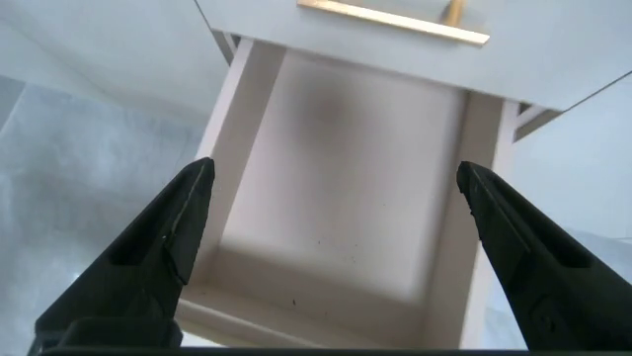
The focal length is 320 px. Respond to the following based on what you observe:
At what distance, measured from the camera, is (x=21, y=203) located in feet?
2.844

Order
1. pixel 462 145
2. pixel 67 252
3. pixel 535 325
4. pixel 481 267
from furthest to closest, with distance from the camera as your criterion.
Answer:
1. pixel 67 252
2. pixel 462 145
3. pixel 481 267
4. pixel 535 325

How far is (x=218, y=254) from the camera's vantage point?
469 millimetres

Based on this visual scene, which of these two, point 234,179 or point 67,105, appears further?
point 67,105

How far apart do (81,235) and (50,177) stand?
0.194 meters

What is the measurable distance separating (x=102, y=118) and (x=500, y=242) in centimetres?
105.5

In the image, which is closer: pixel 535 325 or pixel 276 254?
pixel 535 325

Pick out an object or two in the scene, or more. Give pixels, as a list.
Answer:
- open drawer (340, 218)

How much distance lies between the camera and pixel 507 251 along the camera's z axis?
9.5 centimetres

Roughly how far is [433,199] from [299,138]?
21.3 centimetres

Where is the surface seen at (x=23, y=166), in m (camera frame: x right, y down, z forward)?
(-0.808, -0.030, 0.888)

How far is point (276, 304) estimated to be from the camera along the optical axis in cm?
46.2

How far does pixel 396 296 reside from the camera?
0.453m

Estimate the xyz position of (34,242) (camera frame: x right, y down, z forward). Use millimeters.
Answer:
(-741, 172, 846)

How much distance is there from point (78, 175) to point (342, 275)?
0.810 meters

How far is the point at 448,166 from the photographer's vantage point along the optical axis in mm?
473

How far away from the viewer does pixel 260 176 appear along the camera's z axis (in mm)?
481

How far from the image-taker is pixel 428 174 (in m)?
0.473
